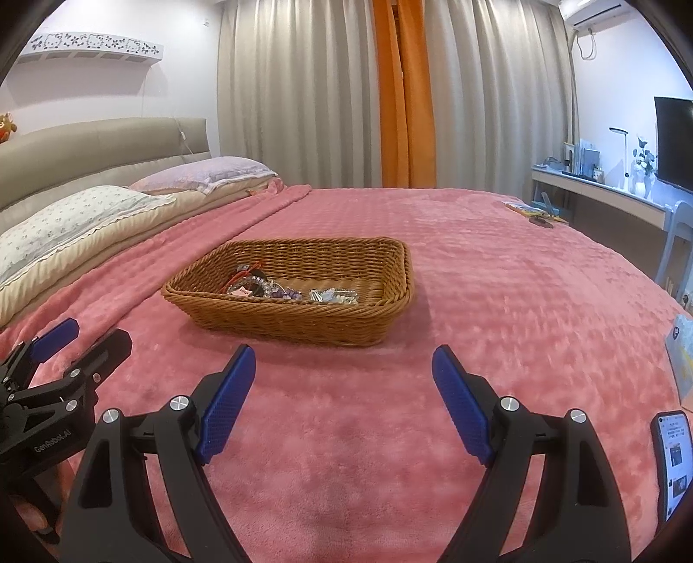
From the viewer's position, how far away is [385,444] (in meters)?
0.159

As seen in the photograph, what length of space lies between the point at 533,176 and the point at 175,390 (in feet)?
7.852

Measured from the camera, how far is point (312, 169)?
195.1cm

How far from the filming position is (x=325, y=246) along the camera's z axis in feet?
1.269

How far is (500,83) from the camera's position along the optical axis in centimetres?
139.7

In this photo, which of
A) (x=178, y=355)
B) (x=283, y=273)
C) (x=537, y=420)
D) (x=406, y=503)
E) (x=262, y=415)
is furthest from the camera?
(x=283, y=273)

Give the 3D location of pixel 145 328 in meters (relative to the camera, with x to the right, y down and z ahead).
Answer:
(-0.276, 0.065, 0.289)

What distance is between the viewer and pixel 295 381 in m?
0.220

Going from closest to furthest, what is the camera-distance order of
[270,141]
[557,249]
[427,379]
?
[427,379]
[557,249]
[270,141]

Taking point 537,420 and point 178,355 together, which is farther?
point 178,355

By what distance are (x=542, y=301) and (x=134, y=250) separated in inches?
32.07

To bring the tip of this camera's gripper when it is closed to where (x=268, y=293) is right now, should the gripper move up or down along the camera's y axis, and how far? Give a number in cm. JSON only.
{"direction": "up", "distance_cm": 2.3}

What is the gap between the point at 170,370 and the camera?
22.6 centimetres

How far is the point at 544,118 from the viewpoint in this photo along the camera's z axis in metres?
1.417

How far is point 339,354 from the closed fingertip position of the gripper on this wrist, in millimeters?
126

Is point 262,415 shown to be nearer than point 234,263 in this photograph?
Yes

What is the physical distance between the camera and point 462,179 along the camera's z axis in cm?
182.0

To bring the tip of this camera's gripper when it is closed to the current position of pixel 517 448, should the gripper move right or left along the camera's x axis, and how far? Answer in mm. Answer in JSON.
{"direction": "right", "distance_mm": 47}

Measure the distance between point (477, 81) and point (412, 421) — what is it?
90.18 inches

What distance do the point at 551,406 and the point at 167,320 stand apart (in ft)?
1.476

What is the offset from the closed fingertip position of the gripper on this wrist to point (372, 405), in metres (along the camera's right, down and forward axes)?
(0.020, 0.060, 0.063)

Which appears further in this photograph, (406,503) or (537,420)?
(406,503)

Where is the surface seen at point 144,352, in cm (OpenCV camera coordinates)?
(-24.2, 8.5, 24.5)

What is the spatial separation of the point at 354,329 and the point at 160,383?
0.205m

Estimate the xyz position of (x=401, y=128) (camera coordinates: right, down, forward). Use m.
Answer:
(0.410, -1.124, 1.707)

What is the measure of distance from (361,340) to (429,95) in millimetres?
2098

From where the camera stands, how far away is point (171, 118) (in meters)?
1.140
